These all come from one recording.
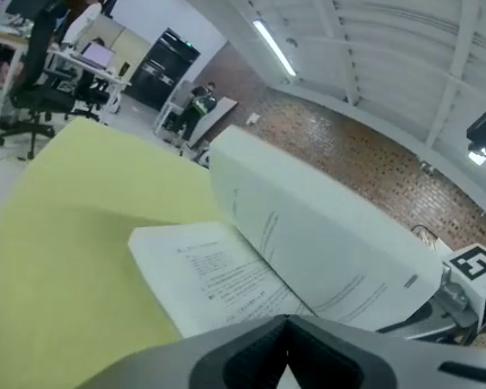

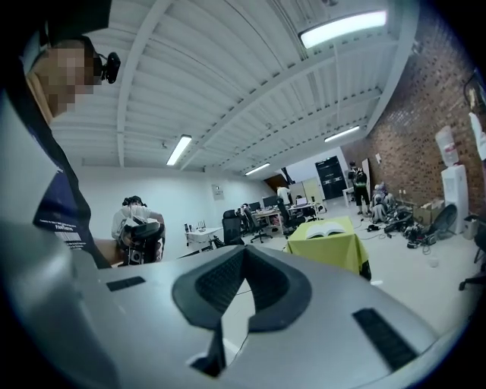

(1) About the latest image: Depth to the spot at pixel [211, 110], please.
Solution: It's roughly 159 centimeters from the lens.
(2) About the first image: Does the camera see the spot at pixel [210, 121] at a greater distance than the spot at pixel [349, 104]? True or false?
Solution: true
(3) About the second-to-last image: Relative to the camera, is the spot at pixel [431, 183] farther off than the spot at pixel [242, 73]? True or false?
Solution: false
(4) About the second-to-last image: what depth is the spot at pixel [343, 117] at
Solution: 237 centimeters from the camera.
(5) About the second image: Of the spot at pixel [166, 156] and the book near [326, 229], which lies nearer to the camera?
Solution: Closer: the book near [326, 229]
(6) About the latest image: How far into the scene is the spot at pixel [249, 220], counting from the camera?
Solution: About 299 centimeters from the camera.
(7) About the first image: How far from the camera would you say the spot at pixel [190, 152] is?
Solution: Around 370 centimeters.
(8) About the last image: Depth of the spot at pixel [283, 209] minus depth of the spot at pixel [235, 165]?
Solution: My estimate is -159 centimeters.
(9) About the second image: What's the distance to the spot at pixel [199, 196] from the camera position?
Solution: It's about 329 centimeters away.
